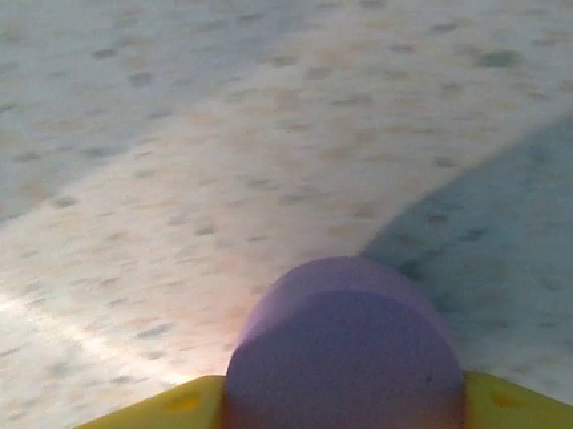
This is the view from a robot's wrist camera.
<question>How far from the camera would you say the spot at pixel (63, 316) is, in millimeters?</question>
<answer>~120 millimeters.</answer>
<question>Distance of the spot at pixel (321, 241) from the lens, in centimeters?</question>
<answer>~11 centimeters.</answer>
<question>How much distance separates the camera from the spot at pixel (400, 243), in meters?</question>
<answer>~0.10 meters.</answer>
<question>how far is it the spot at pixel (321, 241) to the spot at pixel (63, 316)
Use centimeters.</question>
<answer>~6 centimeters.</answer>
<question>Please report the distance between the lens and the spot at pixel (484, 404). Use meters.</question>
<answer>~0.08 meters.</answer>
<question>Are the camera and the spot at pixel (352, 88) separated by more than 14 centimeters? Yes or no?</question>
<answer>No.</answer>
